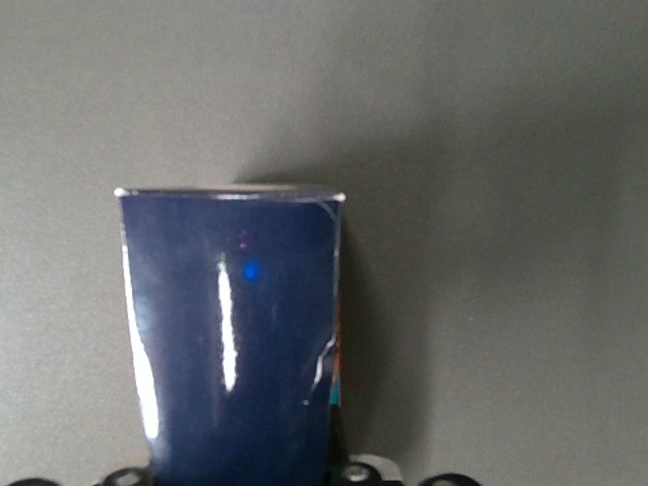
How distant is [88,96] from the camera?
212mm

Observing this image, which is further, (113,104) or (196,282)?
(113,104)

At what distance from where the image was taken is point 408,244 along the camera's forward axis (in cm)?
21.4

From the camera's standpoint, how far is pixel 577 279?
0.695ft

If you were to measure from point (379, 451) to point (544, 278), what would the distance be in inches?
3.95

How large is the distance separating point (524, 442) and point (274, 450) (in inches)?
6.34

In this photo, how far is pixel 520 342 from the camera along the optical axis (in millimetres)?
216

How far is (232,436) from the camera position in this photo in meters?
0.096

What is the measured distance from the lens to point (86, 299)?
0.732 feet

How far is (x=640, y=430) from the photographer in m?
0.218

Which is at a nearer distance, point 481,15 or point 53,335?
point 481,15

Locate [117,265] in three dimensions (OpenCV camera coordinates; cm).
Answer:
(-8.9, 1.0, 22.1)

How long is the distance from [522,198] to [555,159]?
1.9cm

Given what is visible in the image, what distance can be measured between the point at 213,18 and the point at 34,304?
0.478 ft

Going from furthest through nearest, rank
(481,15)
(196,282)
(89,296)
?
(89,296) > (481,15) > (196,282)

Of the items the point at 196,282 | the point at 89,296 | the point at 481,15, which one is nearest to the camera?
the point at 196,282

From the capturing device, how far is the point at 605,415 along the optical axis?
0.218 m

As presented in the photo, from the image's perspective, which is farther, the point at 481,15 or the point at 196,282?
the point at 481,15

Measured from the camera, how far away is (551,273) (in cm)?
21.2

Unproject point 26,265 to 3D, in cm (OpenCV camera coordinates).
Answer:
(-13.2, 1.0, 22.3)

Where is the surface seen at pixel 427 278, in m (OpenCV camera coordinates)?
(0.042, 0.014, 0.215)

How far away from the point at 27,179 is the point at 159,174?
0.059m

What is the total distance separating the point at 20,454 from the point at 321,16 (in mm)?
236
